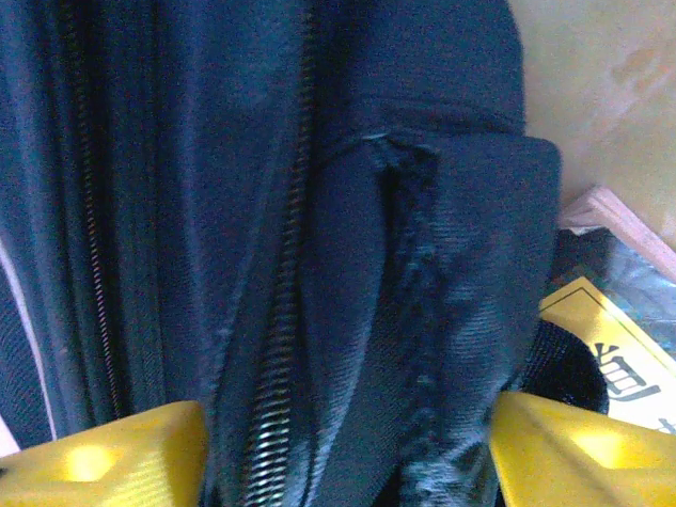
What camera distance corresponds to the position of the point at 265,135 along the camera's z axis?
0.093 metres

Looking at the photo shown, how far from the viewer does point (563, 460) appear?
0.064 meters

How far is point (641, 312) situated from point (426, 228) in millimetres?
59

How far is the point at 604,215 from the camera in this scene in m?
0.097

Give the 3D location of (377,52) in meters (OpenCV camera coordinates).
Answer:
(0.009, -0.044, 0.090)

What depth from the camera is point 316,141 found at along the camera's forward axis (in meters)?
0.095

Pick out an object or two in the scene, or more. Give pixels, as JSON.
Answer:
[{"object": "backpack", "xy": [157, 210]}]

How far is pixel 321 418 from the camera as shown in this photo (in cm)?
9.5

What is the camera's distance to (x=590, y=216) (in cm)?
9.8

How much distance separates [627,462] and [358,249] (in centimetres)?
6.2

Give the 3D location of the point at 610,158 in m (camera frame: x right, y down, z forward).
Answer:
(0.061, -0.021, 0.092)

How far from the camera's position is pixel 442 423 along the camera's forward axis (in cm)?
9.2

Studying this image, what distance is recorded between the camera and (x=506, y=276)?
0.285 ft

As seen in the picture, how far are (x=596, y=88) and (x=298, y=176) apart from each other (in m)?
0.067

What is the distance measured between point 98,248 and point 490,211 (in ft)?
0.343
